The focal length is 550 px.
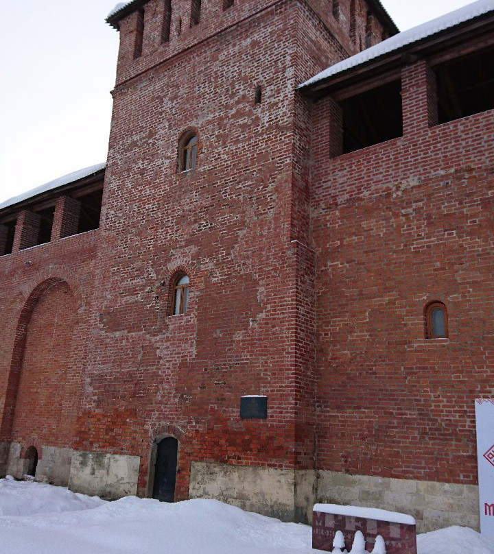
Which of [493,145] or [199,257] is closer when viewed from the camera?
[493,145]

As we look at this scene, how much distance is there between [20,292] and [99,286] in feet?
13.6

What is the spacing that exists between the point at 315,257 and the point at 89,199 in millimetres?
8588

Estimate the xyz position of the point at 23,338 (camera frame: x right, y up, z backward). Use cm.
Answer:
(-593, -163, -1463)

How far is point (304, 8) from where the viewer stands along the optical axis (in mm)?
10461

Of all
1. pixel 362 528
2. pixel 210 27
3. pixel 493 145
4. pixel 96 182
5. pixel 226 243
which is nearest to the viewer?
pixel 362 528

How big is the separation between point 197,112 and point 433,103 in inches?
183

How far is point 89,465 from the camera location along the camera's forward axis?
10609 mm

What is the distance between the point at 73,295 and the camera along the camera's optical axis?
44.0ft

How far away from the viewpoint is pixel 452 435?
7387 millimetres

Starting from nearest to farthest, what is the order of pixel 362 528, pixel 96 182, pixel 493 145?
pixel 362 528 < pixel 493 145 < pixel 96 182

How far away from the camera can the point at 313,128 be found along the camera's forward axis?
1011cm

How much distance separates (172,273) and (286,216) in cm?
267

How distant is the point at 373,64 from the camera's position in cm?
917

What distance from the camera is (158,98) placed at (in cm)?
1220

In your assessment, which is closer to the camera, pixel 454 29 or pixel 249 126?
pixel 454 29

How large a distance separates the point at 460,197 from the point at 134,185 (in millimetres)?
6858

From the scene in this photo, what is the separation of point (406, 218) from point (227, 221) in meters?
3.18

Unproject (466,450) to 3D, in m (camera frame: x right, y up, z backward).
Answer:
(2.88, -2.29, -7.25)

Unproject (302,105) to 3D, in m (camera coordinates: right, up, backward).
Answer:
(1.01, 3.10, -9.99)

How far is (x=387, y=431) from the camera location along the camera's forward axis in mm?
7914

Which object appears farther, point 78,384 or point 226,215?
point 78,384

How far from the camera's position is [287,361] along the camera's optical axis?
27.8 ft
